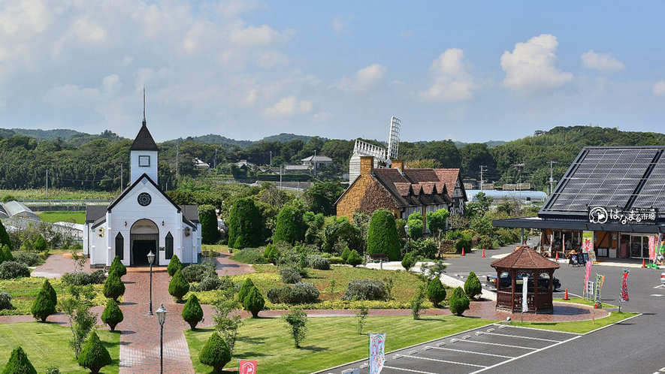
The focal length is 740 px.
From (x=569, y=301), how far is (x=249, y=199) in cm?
3246

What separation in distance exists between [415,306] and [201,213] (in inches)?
1385

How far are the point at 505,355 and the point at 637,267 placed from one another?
89.2 ft

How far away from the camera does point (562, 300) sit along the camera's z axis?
115ft

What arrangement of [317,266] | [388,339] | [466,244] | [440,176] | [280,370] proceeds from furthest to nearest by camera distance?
[440,176]
[466,244]
[317,266]
[388,339]
[280,370]

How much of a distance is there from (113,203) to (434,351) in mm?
30287

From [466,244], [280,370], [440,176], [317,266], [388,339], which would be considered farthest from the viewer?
[440,176]

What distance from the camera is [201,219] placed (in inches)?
2456

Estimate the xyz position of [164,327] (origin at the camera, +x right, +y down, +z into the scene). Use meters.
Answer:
(-6.48, 5.42, 28.45)

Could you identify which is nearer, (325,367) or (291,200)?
(325,367)

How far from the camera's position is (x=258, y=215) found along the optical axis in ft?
201

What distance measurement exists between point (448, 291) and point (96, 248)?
24.0 m

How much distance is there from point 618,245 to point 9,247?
4183cm

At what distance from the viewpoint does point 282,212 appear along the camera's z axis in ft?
189

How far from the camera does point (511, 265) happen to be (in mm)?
30938

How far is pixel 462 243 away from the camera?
5722cm

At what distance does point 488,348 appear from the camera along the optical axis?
2523 centimetres

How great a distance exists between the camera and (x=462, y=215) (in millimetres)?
73562

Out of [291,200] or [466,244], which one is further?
[291,200]

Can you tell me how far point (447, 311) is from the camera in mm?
32188

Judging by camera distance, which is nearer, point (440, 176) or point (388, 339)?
point (388, 339)

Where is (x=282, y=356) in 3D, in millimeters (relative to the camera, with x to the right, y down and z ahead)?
(-1608, 5493, 23969)

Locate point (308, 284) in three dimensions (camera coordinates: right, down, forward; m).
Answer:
(-1.14, 4.62, 35.12)
